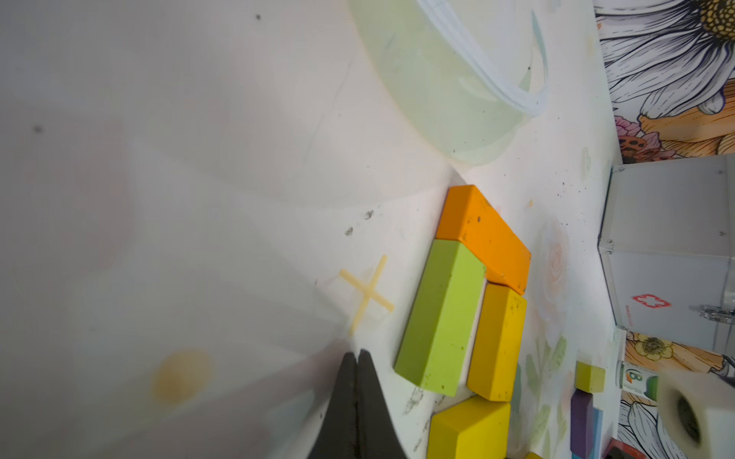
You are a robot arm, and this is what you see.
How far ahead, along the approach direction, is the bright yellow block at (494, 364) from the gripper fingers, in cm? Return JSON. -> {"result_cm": 3.3}
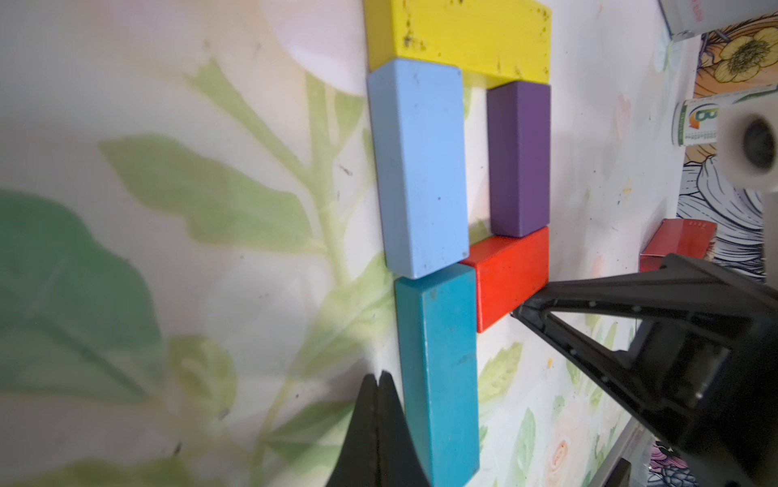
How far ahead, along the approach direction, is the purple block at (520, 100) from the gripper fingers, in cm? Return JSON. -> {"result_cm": 6.1}
